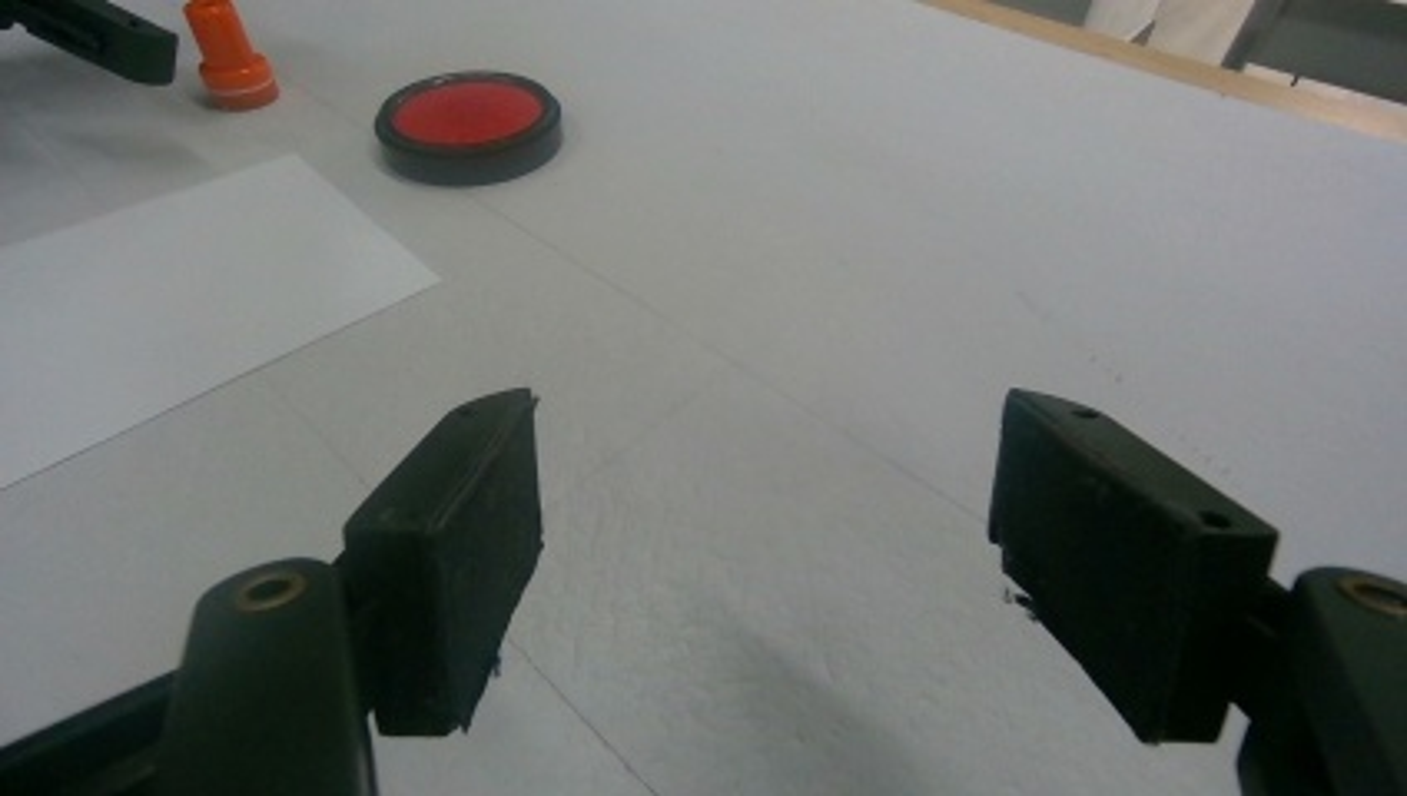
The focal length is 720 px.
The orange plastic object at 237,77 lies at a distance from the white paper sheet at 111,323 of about fourteen centimetres.
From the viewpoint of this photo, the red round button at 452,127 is twenty-six centimetres away.
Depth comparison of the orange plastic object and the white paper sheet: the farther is the orange plastic object.
